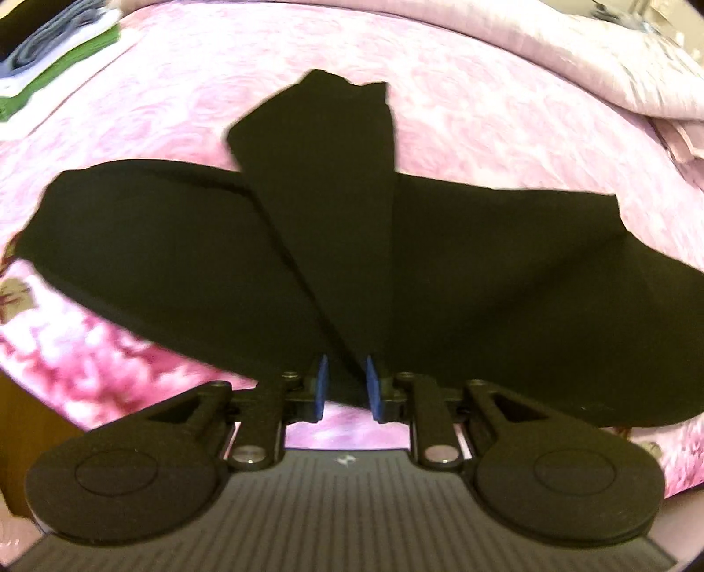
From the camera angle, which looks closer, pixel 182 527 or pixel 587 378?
pixel 182 527

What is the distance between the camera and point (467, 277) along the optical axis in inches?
9.15

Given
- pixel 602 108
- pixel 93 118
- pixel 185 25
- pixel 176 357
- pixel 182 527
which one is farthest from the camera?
pixel 602 108

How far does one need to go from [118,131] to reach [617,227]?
2.025 ft

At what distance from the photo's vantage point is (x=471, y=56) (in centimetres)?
49.5

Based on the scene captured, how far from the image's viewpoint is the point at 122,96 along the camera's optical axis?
0.34 metres

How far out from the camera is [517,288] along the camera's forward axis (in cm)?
23.4

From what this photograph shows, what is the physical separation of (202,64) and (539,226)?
50.5 cm

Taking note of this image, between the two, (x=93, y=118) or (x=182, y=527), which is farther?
(x=93, y=118)

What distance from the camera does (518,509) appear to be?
42mm

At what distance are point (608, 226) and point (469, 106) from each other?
0.839 ft

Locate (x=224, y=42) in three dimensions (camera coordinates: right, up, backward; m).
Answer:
(-0.209, 0.408, -0.426)

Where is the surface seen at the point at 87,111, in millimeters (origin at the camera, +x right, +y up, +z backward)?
(-375, 245, -316)

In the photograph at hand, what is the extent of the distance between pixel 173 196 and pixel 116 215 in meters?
0.06

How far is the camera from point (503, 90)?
1.484 ft

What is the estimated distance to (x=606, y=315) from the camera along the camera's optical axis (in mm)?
237

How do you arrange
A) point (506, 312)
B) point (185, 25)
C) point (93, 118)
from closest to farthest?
point (506, 312) → point (93, 118) → point (185, 25)

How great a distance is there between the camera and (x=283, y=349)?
0.20 meters

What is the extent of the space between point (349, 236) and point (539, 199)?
209 mm

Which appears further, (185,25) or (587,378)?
(185,25)

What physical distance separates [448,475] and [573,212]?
0.34 metres

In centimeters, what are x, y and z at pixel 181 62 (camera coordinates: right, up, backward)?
(-26.1, 34.6, -38.7)

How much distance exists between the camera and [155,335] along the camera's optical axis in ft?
0.66
